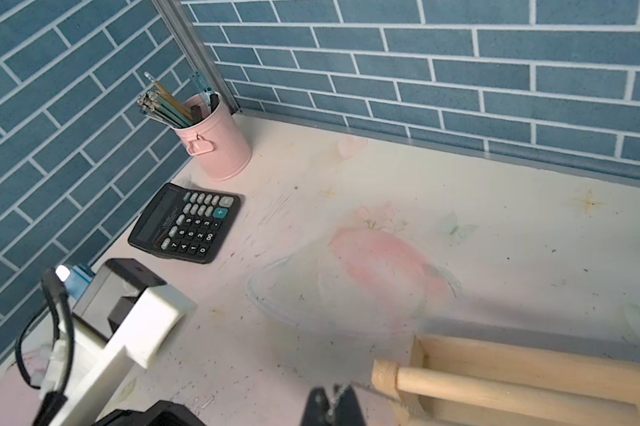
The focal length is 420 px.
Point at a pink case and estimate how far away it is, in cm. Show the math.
Pixel: (215, 144)
Edges: (202, 121), (237, 173)
Apparent size = sqrt((237 - 202)**2 + (173 - 121)**2) = 63 px
Actual size ~ 10.9 cm
Distance = focal length * actual size / apparent size = 420 * 10.9 / 63 = 72.7 cm
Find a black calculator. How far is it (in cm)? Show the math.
Pixel: (182, 224)
Edges: (177, 258), (190, 189)
Apparent size = sqrt((190 - 177)**2 + (258 - 189)**2) = 70 px
Actual size ~ 11.4 cm
Distance = focal length * actual size / apparent size = 420 * 11.4 / 70 = 68.4 cm
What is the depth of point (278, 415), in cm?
43.6
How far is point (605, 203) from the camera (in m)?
0.47
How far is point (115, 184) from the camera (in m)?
0.77
